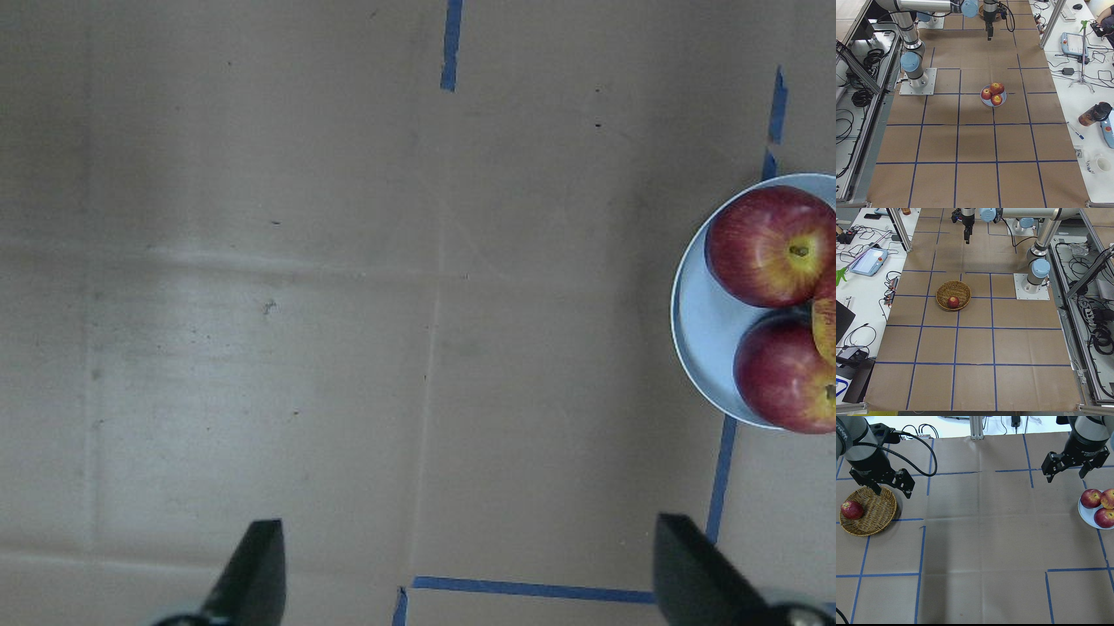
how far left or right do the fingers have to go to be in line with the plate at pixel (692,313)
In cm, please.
right 18.1
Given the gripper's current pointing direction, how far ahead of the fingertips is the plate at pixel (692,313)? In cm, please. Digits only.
28.3
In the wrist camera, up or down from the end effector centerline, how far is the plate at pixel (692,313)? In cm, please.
up 3.0
